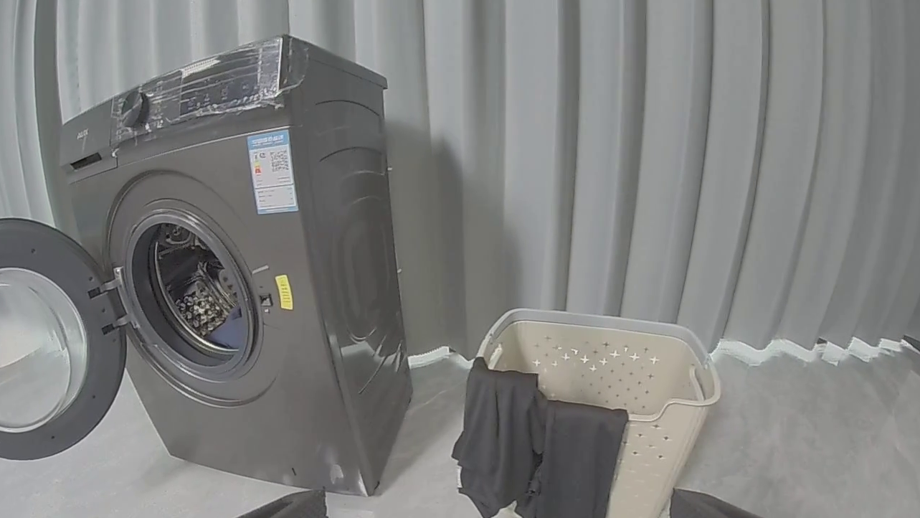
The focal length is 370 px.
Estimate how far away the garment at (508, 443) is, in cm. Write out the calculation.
Real size ~ 12.6 cm
Opposite edges: (462, 434), (541, 450)
Size in the image = sqrt((541 - 462)**2 + (450 - 434)**2) = 81 px
Depth = focal length * real size / size in the image = 370 * 12.6 / 81 = 57.6 cm
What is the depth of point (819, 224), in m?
0.98
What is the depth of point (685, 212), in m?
1.01
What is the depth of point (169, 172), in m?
0.46
